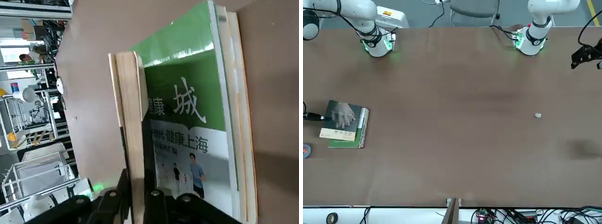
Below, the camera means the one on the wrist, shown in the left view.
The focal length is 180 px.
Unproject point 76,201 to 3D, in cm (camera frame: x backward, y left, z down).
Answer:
(-10.1, 4.0, 4.9)

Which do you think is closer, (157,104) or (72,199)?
(72,199)

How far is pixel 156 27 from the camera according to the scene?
0.29 meters

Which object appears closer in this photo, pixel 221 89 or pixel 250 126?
pixel 221 89

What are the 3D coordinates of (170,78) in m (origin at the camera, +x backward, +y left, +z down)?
(-0.220, -0.025, -0.039)

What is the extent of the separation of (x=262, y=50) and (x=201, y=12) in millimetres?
65

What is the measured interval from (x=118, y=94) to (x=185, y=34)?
10.6 cm

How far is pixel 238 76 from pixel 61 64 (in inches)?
56.29

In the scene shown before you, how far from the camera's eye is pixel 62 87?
1.51m

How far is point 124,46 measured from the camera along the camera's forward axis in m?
0.40

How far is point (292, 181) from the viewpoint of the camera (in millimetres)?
164

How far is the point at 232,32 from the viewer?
17.1 cm

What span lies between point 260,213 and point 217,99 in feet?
0.45

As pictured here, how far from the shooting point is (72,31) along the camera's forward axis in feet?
2.74

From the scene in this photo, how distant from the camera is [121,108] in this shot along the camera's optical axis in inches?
4.74

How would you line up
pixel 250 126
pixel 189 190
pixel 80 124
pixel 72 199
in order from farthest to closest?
pixel 80 124
pixel 189 190
pixel 250 126
pixel 72 199

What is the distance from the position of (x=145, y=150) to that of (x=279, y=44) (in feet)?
0.46

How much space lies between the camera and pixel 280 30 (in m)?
0.15

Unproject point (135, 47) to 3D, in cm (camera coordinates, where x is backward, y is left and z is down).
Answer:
(-27.5, 2.2, -9.7)

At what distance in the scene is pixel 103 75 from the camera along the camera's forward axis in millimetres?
574

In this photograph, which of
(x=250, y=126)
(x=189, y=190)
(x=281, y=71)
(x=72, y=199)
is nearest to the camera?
(x=72, y=199)

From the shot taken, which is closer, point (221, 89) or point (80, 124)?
point (221, 89)

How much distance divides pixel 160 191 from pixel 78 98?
3.347 feet
